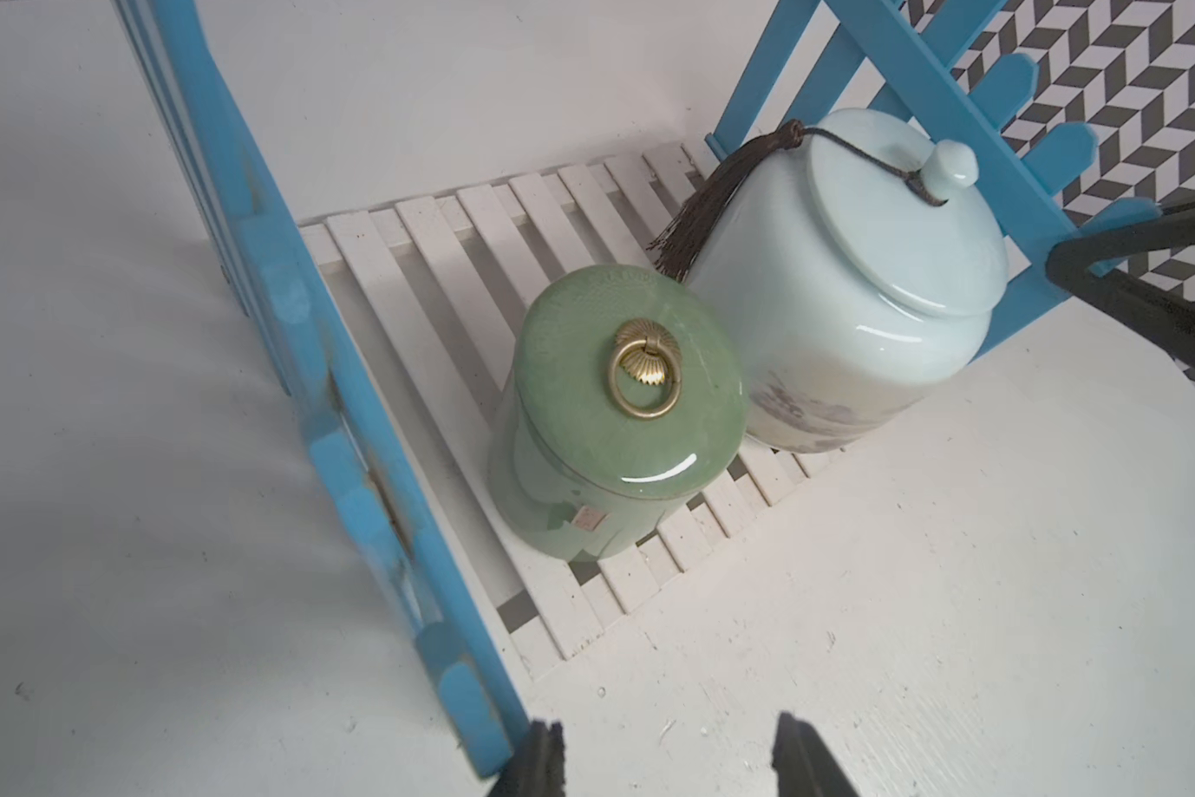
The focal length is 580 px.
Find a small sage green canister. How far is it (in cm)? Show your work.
Pixel: (610, 447)
Endpoints: (506, 387), (736, 450)
Size in pixels = √((736 − 506)² + (450 − 387)²) = 238 px
Physical size ≈ 8.2 cm
Depth = focal length × physical size ÷ size in pixels = 580 × 8.2 ÷ 238 = 20.0 cm
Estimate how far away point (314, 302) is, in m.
0.09
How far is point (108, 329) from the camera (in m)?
0.23
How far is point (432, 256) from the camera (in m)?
0.29
